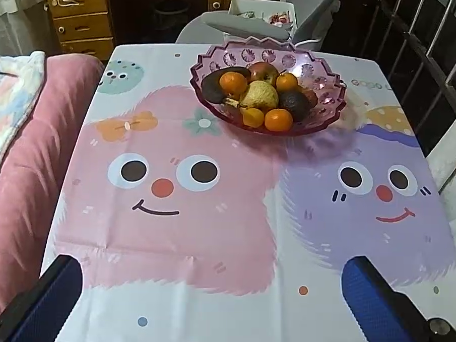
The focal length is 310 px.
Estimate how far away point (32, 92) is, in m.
0.753
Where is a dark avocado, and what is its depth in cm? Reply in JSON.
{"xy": [293, 103], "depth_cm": 48.7}
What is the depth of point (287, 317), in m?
0.355
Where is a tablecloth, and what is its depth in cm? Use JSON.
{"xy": [189, 232], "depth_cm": 42.5}
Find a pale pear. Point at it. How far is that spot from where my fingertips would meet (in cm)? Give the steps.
Where the fingertips would meet: at (208, 252), depth ≈ 13.1 cm
Pale pear: at (259, 94), depth ≈ 48.4 cm
Ahead = object depth − fingertip depth = 48.4 − 13.1 = 35.3 cm
Right of the fingertips ≈ 8.1 cm
Down from the fingertips ≈ -15.8 cm
Distance = √(ahead² + right² + down²) = √(35.3² + 8.1² + (-15.8)²) = 39.5 cm
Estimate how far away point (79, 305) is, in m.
0.358
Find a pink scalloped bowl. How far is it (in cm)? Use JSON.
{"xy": [331, 88], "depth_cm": 52.5}
